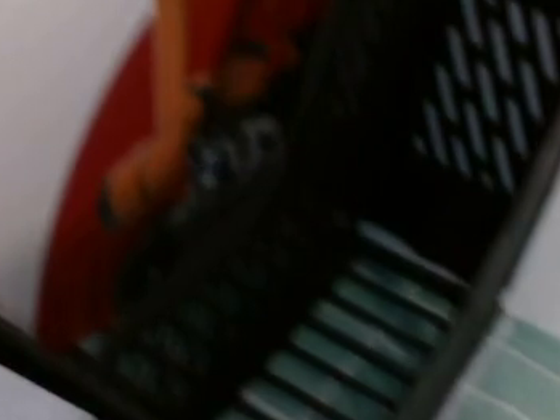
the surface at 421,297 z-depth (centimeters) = 50.2
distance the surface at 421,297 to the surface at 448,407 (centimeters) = 6.9
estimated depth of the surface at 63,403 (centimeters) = 25.7
